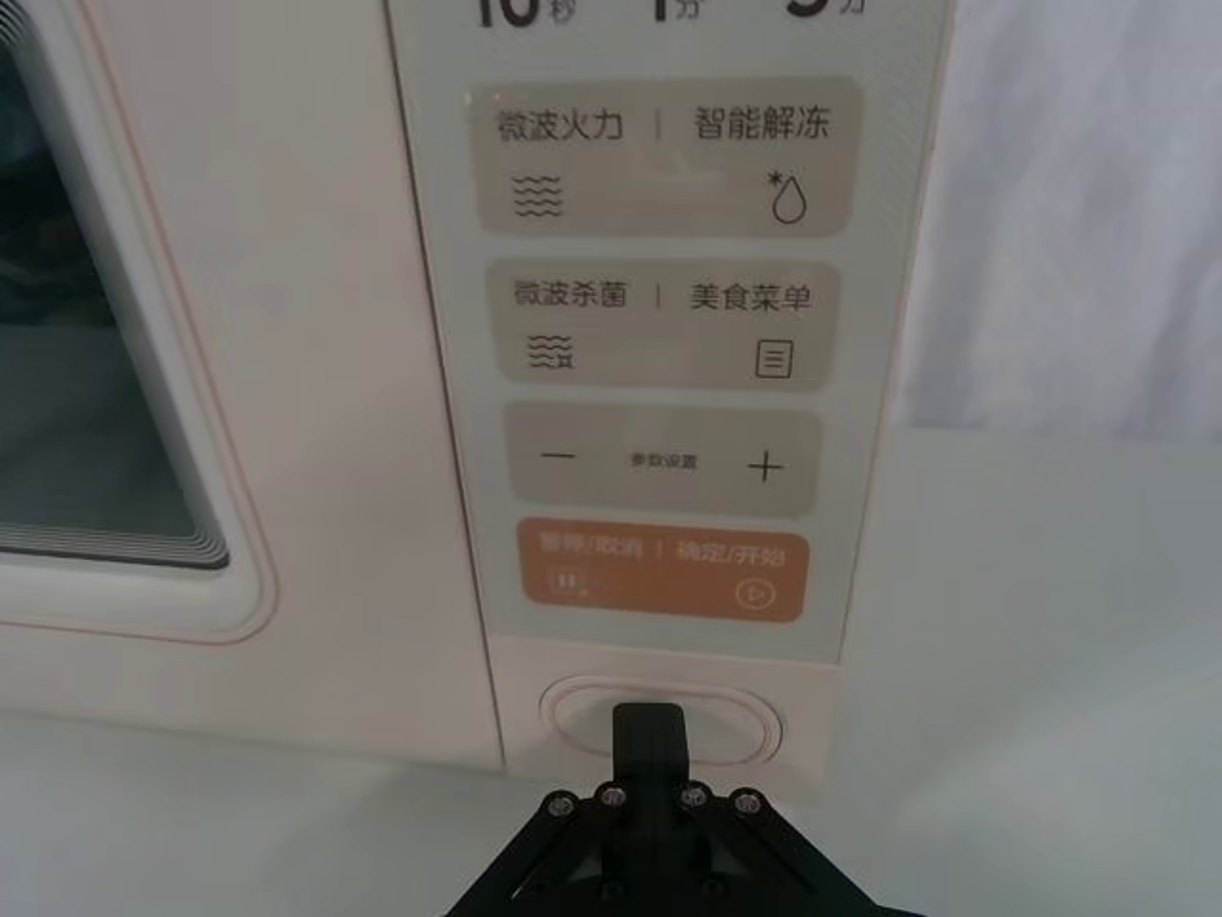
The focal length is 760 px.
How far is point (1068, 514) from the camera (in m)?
0.312
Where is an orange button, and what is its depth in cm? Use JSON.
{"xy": [659, 566], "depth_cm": 15.3}
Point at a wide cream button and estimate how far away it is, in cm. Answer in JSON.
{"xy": [743, 717], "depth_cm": 17.4}
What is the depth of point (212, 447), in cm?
16.0
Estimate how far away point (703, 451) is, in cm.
13.8
